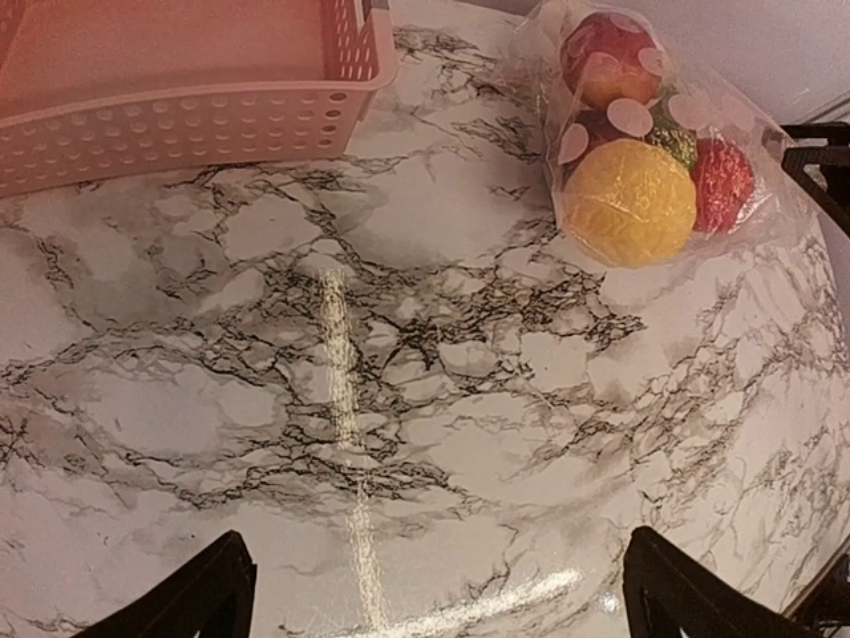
Operator: where's the pink slotted plastic basket near (x=120, y=87) from the tool tip, lateral vertical and depth
A rough figure will do.
Robot: 22 cm to the left; 14 cm up; 21 cm forward
